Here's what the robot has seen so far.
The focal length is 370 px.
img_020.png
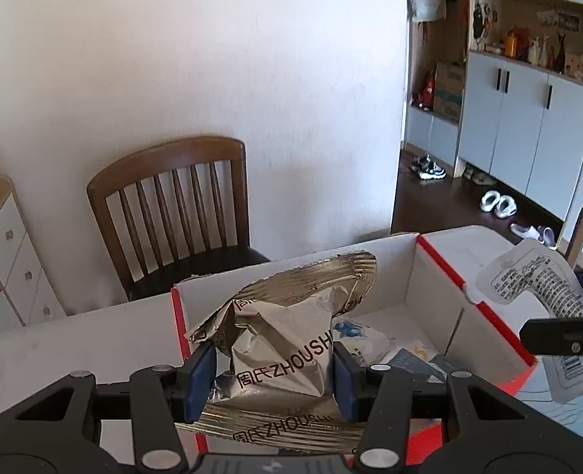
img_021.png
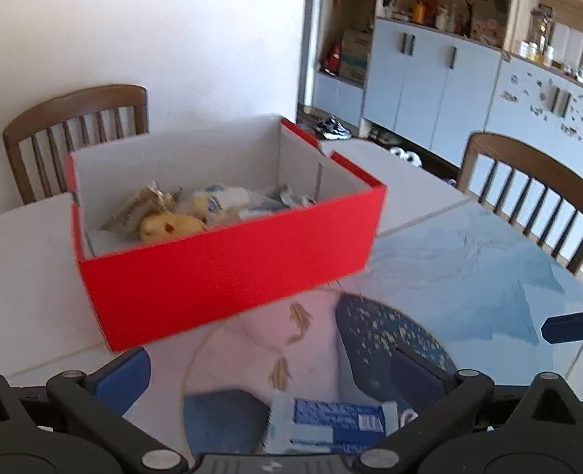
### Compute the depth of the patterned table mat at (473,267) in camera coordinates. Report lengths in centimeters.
43.2

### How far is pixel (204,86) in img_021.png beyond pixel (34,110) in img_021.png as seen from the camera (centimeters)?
37.9

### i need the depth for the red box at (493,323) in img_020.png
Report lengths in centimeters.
29.9

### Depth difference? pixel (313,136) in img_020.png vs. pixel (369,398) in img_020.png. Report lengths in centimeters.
106.1

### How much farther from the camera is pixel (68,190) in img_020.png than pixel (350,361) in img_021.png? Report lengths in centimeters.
61.4

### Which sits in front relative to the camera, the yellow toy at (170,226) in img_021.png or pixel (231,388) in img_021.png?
pixel (231,388) in img_021.png

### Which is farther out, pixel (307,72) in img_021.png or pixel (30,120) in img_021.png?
pixel (307,72) in img_021.png

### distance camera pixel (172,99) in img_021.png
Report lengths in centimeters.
110.5

